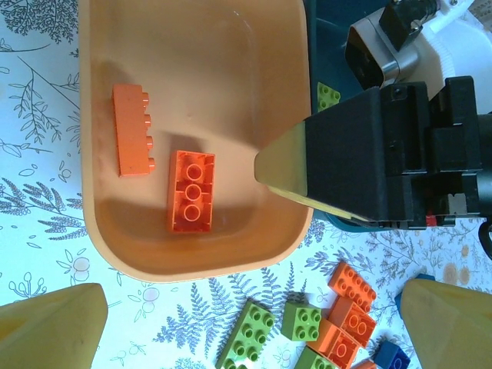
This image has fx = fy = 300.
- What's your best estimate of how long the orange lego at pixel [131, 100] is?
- About 2.5 inches.
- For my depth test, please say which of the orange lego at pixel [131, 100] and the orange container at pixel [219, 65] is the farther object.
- The orange container.
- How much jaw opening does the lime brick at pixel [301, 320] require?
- About 1.4 inches.
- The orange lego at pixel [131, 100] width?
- About 0.8 inches.
